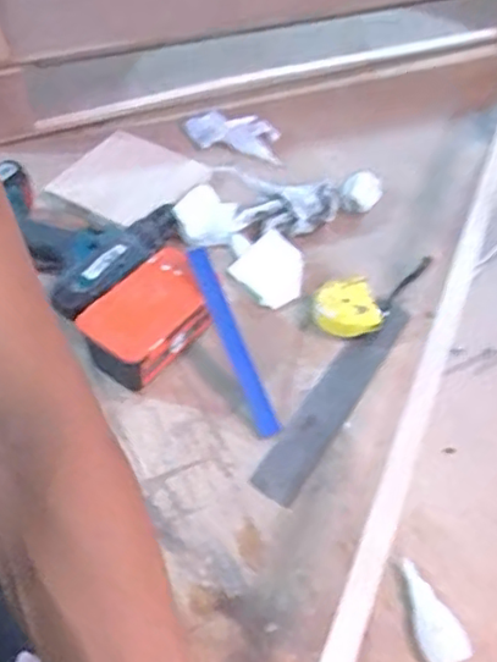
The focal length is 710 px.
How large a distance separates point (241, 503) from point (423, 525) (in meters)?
0.164

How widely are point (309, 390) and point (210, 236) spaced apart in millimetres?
237

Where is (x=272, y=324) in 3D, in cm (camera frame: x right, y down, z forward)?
(2.7, -0.7, 77.9)

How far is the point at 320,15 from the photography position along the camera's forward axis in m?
1.153

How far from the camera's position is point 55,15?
90.1 cm

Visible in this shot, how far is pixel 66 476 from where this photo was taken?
340mm

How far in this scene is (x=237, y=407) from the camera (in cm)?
70.3

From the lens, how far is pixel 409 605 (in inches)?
22.84

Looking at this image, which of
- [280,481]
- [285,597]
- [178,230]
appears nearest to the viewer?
[285,597]

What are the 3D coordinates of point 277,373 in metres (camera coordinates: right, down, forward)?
(0.030, 0.044, 0.730)

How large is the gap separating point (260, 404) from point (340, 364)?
10.3 cm

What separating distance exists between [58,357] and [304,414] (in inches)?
15.88

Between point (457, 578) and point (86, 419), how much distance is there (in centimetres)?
40.1

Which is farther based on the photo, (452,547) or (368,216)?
(368,216)

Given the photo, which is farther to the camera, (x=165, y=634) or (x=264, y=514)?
(x=264, y=514)

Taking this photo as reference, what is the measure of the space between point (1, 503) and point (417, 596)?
381mm

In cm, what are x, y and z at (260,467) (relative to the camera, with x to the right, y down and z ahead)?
(1.2, 12.9, 66.9)

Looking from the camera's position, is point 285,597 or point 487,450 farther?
point 487,450

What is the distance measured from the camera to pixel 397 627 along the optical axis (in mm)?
574

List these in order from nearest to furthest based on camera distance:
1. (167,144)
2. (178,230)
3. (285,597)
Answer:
(285,597), (178,230), (167,144)

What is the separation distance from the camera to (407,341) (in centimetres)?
77.0

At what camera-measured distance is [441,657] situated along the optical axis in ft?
1.824

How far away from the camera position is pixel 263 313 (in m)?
0.790
